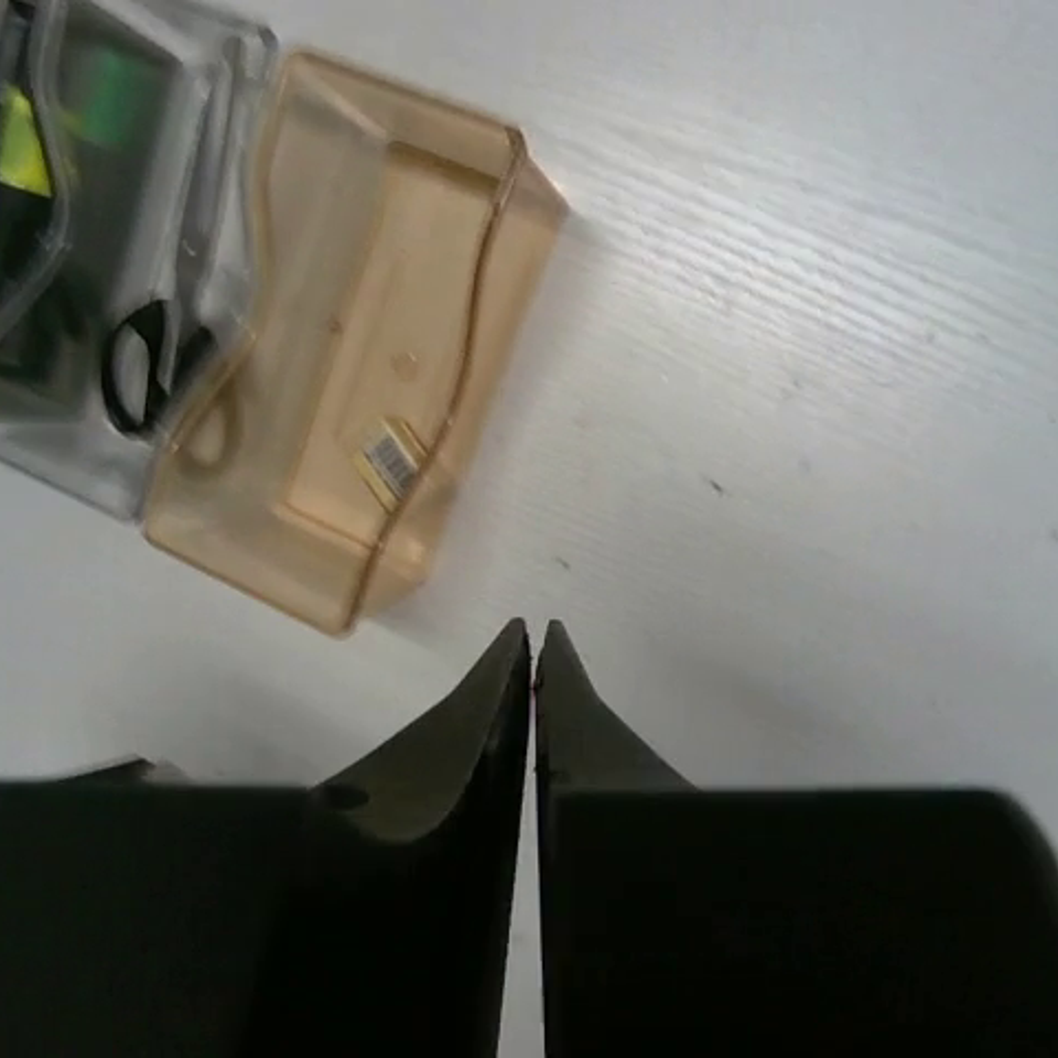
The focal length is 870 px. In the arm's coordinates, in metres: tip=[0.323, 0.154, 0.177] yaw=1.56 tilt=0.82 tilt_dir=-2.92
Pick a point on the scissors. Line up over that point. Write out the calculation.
Scissors: at (166, 329)
Going straight down, the gripper lands at: (662, 545)
Offset right in the picture ~ -0.181 m
Offset up in the picture ~ 0.076 m
Picture right, in the arm's axes = (cos(yaw), sin(yaw)) = (cos(1.56), sin(1.56)) = (0.011, 1.000)
Picture up, in the arm's axes = (-sin(yaw), cos(yaw)) = (-1.000, 0.011)
Move = offset right * picture right + offset up * picture up = -0.181 * (0.011, 1.000) + 0.076 * (-1.000, 0.011) = (-0.078, -0.180) m
Target = tip + move = (0.323, 0.154) + (-0.078, -0.180) = (0.245, -0.026) m
Distance to move = sqrt((-0.078)**2 + (-0.180)**2) = 0.196 m
Lined up before moving (within 0.02 m)? 0.196 >= 0.02, so no
